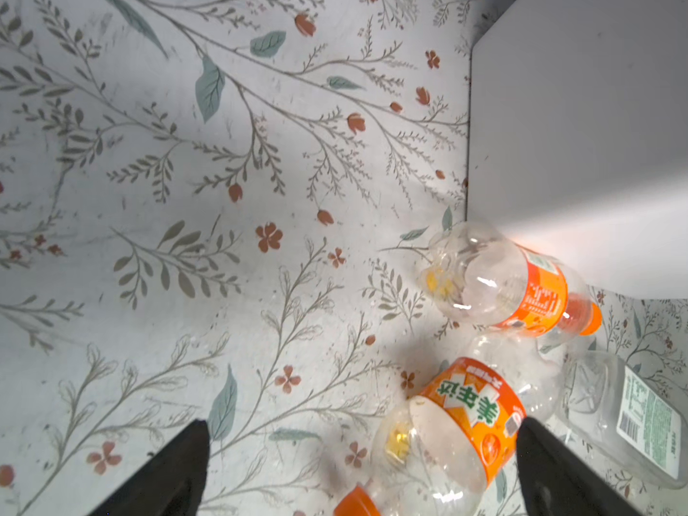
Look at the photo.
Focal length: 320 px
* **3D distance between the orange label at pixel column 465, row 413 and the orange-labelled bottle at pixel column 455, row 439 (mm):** 14
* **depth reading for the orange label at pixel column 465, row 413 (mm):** 174
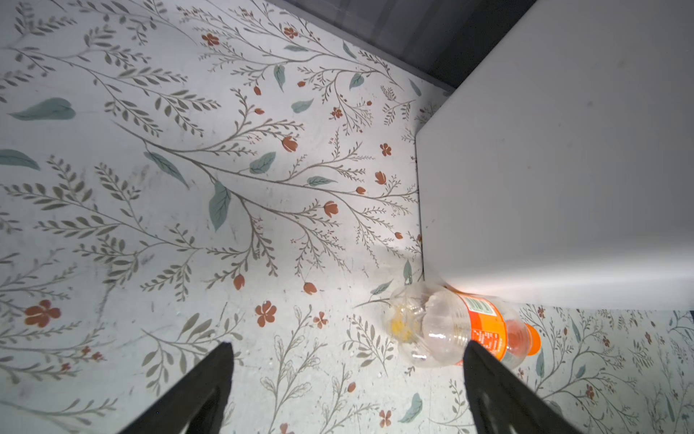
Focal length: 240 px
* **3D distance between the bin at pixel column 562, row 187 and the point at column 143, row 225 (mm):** 284
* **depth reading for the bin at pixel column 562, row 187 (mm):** 149
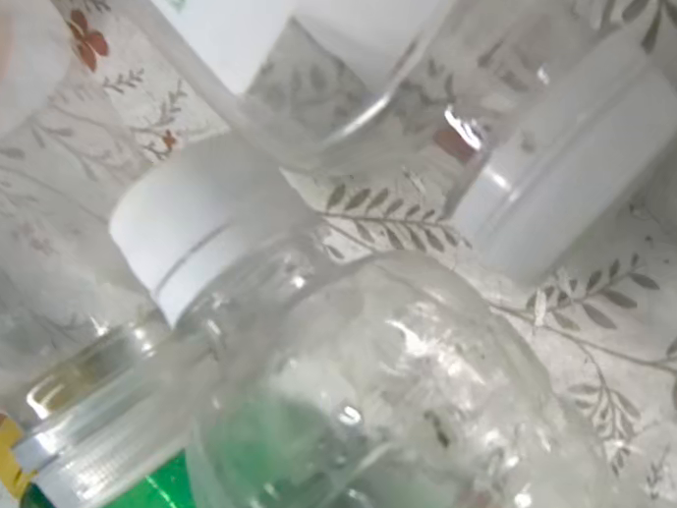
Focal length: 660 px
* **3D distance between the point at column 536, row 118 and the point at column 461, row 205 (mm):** 17
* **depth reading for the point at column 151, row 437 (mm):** 151
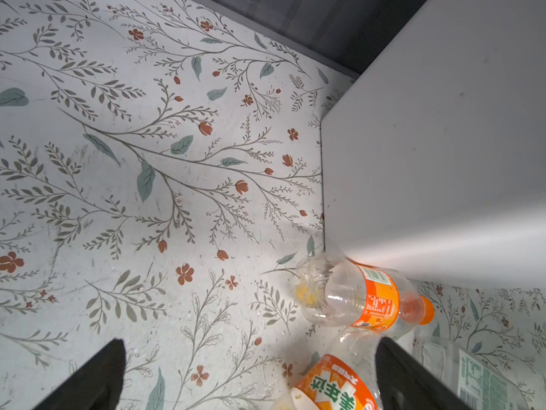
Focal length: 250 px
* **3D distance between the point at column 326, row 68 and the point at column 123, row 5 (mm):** 289
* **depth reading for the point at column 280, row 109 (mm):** 341
